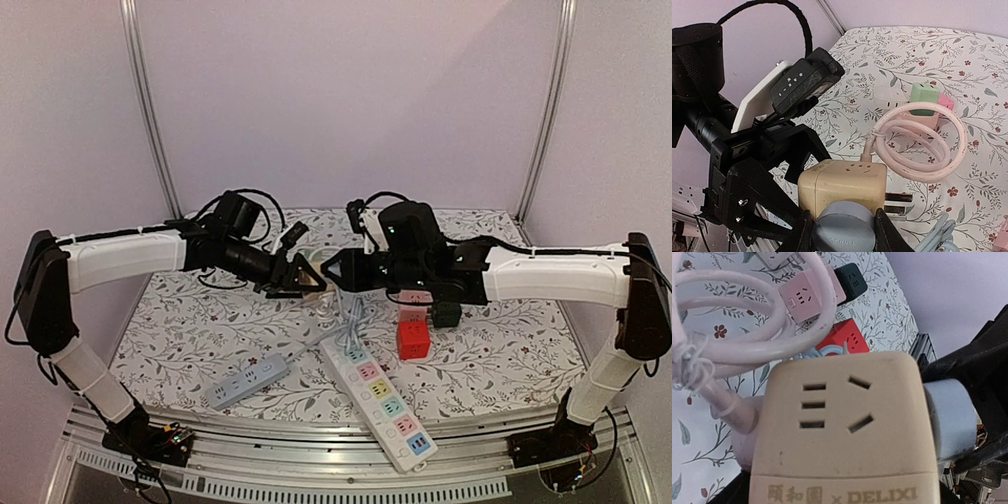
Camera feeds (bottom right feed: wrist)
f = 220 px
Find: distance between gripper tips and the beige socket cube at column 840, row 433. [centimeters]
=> 4.3
